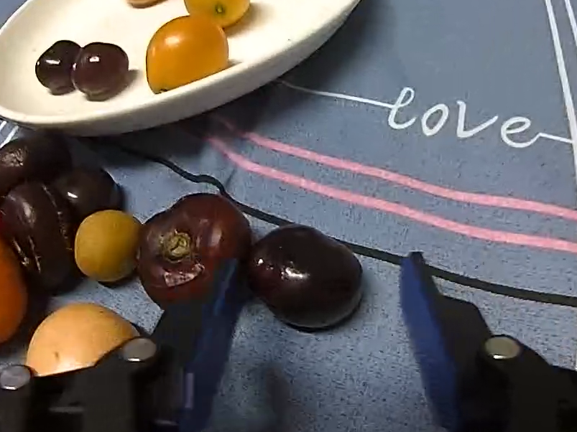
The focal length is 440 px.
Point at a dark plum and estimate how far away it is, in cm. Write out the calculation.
Pixel: (305, 275)
Opposite edges: (251, 249), (358, 308)
Size in pixels = sqrt((358 - 251)**2 + (308 - 249)**2) = 122 px
Physical size ~ 3.7 cm
Depth = focal length * physical size / size in pixels = 440 * 3.7 / 122 = 13.3 cm
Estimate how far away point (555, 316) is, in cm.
12.0
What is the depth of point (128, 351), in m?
0.07
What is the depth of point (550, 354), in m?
0.11
